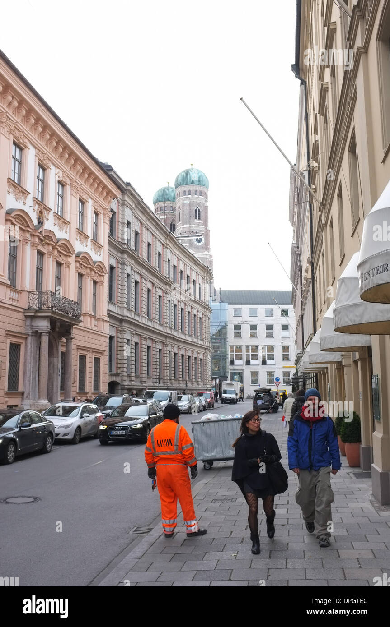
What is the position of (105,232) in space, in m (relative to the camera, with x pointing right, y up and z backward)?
(-6.12, 5.58, -40.53)

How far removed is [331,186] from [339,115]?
12.0ft

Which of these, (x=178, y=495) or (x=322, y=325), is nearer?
(x=178, y=495)

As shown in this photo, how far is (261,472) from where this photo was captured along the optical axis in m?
7.02

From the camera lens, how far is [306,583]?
5520 millimetres

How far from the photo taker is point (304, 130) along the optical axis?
30547 mm

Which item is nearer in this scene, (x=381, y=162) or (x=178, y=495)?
(x=178, y=495)

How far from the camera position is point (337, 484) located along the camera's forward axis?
11578 mm

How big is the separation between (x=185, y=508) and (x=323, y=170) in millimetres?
14652

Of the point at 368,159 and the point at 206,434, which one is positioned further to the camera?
the point at 206,434

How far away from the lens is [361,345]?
1121cm

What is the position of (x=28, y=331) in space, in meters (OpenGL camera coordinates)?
(-7.96, -0.87, -28.31)

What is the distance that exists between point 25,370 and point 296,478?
60.7ft

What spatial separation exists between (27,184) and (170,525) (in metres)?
24.4

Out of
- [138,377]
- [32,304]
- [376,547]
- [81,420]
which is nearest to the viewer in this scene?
[376,547]

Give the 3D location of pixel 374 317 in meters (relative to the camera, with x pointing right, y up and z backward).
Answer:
(2.56, -0.06, -8.46)

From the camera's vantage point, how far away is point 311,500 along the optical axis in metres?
7.40

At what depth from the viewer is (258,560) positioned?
636cm

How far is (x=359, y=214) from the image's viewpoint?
1228 cm

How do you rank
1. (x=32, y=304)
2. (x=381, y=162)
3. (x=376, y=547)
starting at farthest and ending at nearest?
(x=32, y=304), (x=381, y=162), (x=376, y=547)

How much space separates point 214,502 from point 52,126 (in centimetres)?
2559

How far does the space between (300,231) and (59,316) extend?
64.7 ft

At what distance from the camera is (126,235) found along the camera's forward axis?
46844mm
